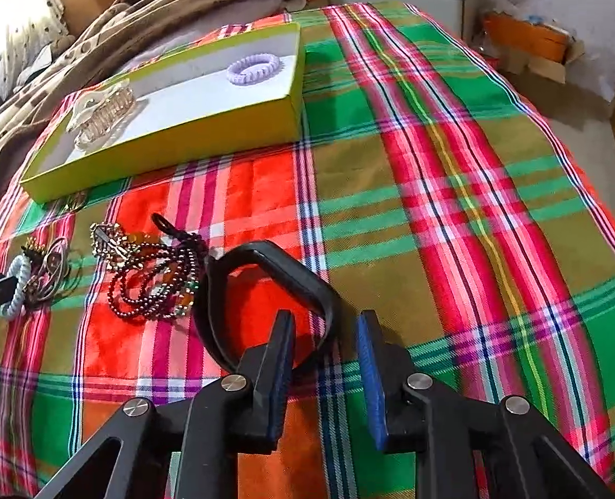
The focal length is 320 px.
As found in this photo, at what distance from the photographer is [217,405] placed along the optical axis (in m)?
0.07

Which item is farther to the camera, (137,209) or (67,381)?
(137,209)

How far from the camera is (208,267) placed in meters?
0.15

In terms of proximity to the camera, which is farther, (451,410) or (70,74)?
(70,74)

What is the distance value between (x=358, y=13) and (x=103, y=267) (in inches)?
15.14

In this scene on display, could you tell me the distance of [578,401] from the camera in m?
0.09

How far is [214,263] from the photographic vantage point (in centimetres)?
15.2

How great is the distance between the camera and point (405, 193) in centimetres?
16.0

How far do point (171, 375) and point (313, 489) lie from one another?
3.11 inches

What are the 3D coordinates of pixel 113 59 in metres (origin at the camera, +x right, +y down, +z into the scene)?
(-0.407, -0.386, 0.494)

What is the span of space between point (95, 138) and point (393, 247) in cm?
29.4

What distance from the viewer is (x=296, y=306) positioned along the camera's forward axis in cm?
14.0

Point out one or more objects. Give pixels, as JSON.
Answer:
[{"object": "black band", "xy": [292, 269]}]

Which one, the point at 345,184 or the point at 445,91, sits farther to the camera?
the point at 445,91

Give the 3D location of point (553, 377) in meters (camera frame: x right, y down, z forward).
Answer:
(0.099, 0.054, 0.096)

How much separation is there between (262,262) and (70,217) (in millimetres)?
188

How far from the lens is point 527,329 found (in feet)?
0.36

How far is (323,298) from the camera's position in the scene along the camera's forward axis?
0.430ft
